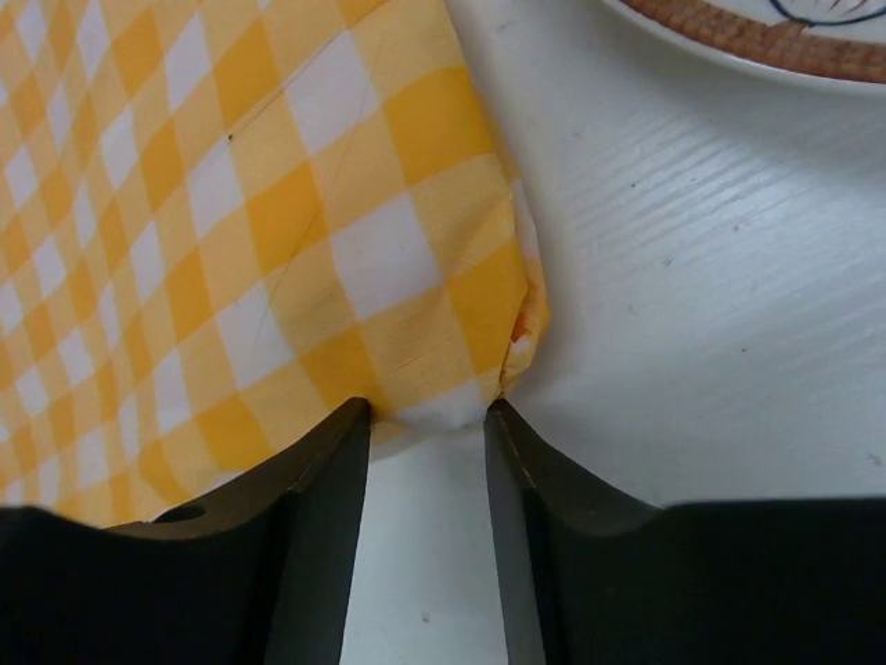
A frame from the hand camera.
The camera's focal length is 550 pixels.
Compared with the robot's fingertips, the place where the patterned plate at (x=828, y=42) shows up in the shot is higher.
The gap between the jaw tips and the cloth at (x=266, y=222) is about 0.086 m.
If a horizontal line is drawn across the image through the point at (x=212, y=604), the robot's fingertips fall above it.
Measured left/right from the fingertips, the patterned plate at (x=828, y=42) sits 0.074 m to the right.
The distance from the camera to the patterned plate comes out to 0.098 m.
